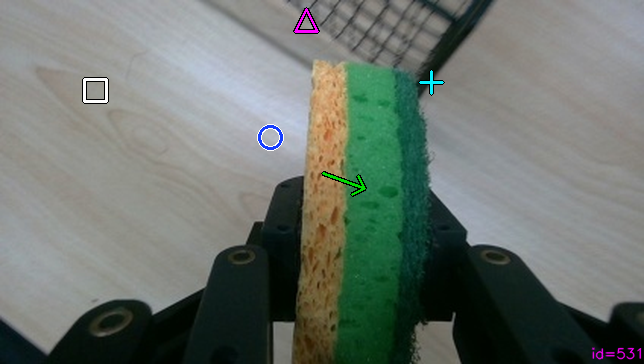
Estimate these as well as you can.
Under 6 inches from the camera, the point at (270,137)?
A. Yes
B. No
B
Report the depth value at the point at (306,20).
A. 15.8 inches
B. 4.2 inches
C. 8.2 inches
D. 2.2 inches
C
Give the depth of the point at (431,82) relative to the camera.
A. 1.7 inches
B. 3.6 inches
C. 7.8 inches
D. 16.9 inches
C
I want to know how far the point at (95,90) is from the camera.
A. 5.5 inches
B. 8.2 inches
B
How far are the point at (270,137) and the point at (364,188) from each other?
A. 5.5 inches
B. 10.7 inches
A
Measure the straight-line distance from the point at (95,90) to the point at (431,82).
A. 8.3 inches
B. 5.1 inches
A
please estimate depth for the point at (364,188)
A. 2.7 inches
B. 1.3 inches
A
